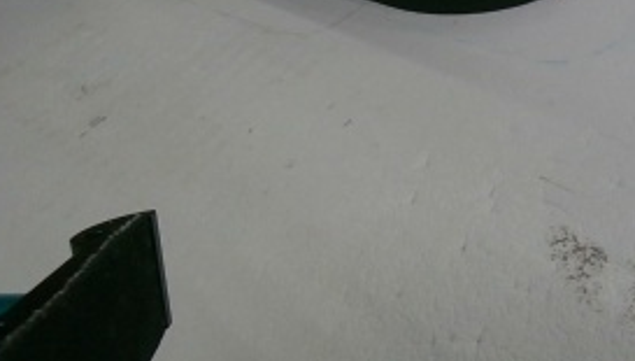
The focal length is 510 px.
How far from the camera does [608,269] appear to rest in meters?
0.15

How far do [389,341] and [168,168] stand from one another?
0.12 metres

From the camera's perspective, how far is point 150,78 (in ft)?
0.91

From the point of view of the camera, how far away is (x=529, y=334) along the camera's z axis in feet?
0.47

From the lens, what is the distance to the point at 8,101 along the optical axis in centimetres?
28.8

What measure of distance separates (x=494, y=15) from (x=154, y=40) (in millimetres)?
189

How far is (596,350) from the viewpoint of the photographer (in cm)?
13.6

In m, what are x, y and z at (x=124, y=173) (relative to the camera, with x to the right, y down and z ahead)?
(-0.084, -0.003, 0.228)

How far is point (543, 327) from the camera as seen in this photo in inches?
5.67

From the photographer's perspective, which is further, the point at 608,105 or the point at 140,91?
the point at 140,91

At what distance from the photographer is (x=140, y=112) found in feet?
0.84

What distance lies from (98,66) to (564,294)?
26.4cm

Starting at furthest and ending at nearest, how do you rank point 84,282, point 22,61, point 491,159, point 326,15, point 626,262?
point 22,61 > point 326,15 > point 491,159 > point 626,262 > point 84,282

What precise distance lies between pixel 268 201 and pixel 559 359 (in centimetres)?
11.6

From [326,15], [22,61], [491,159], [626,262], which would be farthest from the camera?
[22,61]

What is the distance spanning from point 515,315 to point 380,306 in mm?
42

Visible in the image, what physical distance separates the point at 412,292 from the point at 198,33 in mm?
208

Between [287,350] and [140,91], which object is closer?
[287,350]

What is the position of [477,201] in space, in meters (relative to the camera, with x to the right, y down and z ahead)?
(0.058, 0.008, 0.180)

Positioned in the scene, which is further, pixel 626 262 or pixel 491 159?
pixel 491 159

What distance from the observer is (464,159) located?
19.5 centimetres

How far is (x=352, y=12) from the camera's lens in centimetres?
28.3

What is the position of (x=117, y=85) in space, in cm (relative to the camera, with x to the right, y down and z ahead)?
(-10.6, -5.0, 27.8)
